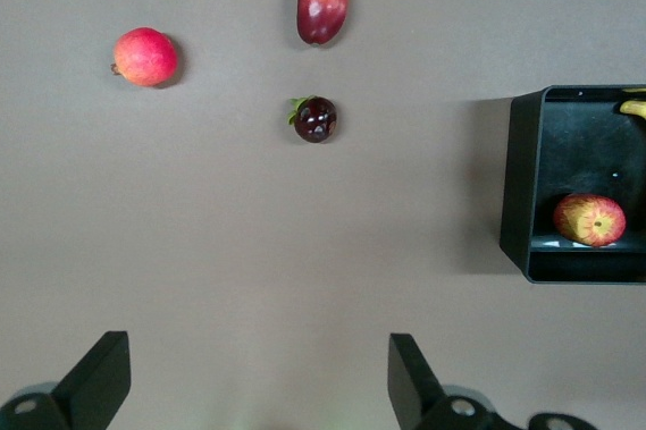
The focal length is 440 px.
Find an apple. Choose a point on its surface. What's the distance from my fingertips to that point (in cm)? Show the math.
Where the fingertips would meet: at (258, 356), depth ≈ 16.4 cm
Apple: at (592, 219), depth ≈ 55.9 cm
Forward = object depth − fingertip depth = 55.9 − 16.4 = 39.5 cm
Right of the fingertips ≈ 40.2 cm
Down from the fingertips ≈ -2.4 cm
Total distance = √(forward² + right² + down²) = √(39.5² + 40.2² + (-2.4)²) = 56.4 cm
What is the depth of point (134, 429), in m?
0.73
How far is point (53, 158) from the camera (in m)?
0.66
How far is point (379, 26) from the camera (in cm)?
59.6
